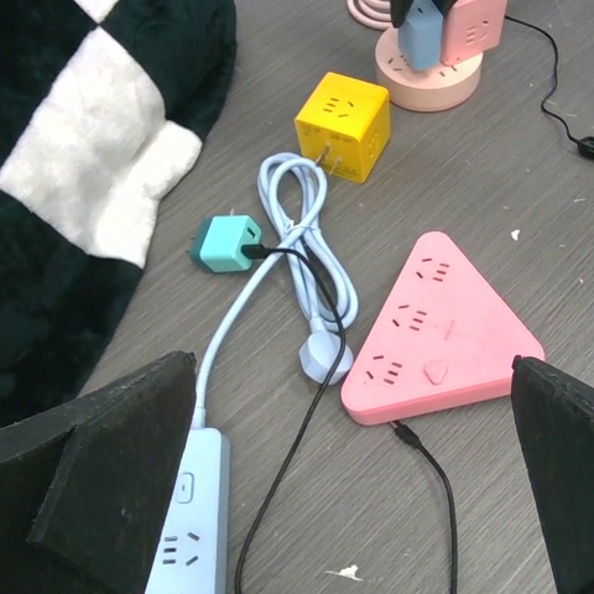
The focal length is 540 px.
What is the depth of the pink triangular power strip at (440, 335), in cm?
36.9
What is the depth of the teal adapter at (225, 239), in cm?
42.4
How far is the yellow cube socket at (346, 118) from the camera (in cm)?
43.7
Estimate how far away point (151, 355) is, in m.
0.41
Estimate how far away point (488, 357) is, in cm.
34.6
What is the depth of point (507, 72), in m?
0.51
